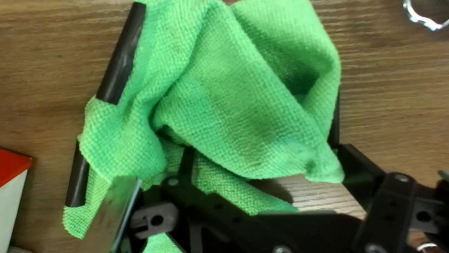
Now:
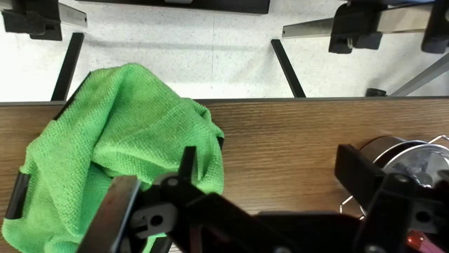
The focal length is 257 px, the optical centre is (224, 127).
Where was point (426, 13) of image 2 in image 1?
out of view
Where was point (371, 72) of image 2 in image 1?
out of view
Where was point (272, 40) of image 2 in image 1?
out of view
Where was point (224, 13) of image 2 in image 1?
out of view
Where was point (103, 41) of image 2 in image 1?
out of view
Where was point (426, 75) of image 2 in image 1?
out of view
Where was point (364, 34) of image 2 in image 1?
out of view
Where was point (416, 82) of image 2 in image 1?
out of view
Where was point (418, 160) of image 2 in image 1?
out of view
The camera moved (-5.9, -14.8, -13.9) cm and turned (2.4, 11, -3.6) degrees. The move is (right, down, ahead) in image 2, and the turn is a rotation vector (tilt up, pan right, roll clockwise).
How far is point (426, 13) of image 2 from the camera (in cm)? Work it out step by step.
Match in image 1: out of view, so can't triangulate
Estimated depth ≈ 16.2 cm
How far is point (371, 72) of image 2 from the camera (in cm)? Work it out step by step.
Match in image 1: out of view, so can't triangulate
Estimated depth ≈ 103.6 cm
